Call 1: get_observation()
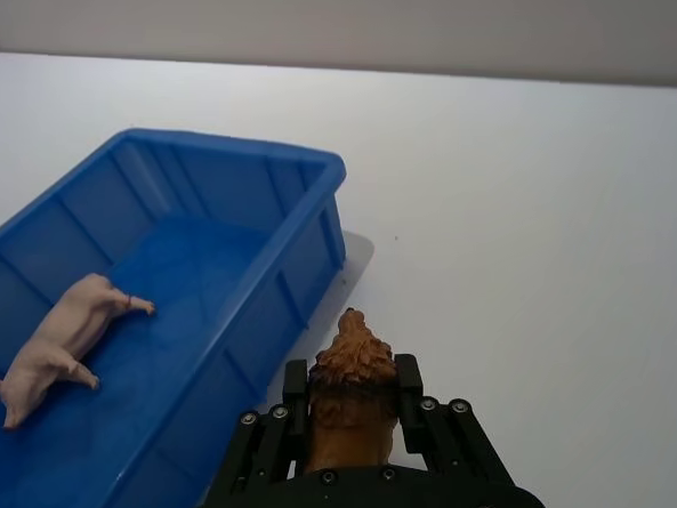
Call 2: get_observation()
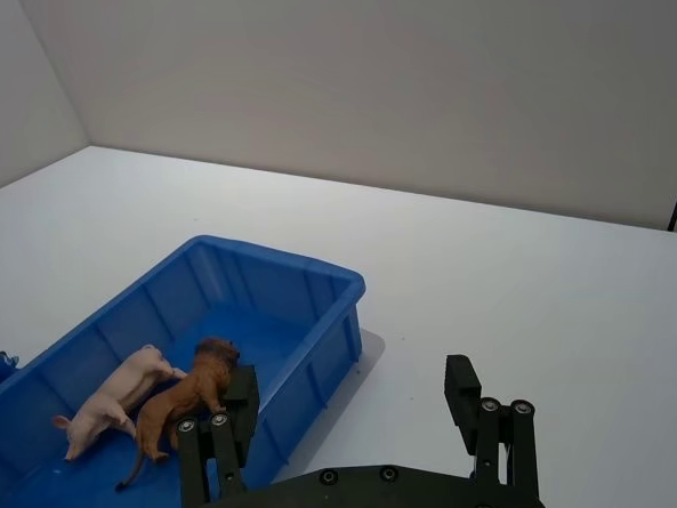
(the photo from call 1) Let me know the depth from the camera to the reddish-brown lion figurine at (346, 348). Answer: 15.7 centimeters
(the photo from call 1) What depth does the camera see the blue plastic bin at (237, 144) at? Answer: 27.4 centimeters
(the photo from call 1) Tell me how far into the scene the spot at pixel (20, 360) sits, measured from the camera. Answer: 24.0 centimeters
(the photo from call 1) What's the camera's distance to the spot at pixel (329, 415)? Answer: 15.0 centimeters
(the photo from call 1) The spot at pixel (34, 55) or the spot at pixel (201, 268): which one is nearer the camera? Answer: the spot at pixel (201, 268)
